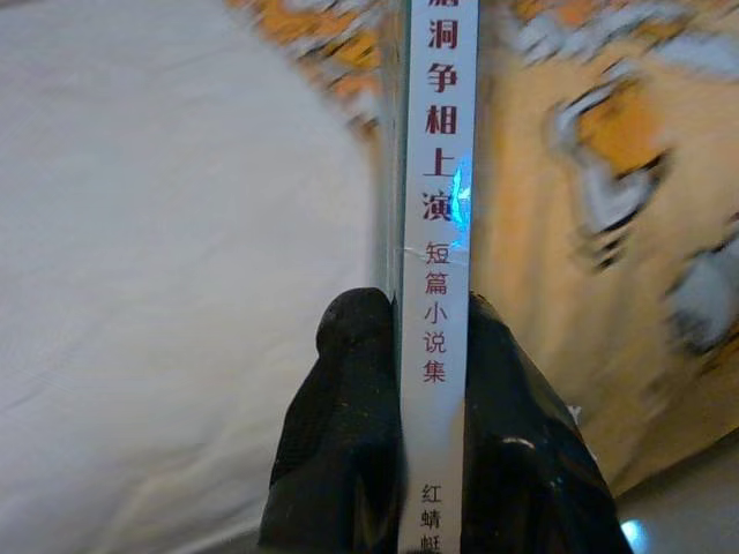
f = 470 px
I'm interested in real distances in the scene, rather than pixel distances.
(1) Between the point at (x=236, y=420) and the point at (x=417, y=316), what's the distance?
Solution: 30.4 centimeters
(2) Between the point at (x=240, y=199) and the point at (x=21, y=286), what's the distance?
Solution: 20.0 centimeters
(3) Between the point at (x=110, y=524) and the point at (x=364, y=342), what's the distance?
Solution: 33.6 centimeters
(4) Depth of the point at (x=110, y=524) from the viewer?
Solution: 31.8 centimeters
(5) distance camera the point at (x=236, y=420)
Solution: 33.8 centimeters
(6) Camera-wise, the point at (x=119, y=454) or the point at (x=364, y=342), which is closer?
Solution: the point at (x=364, y=342)
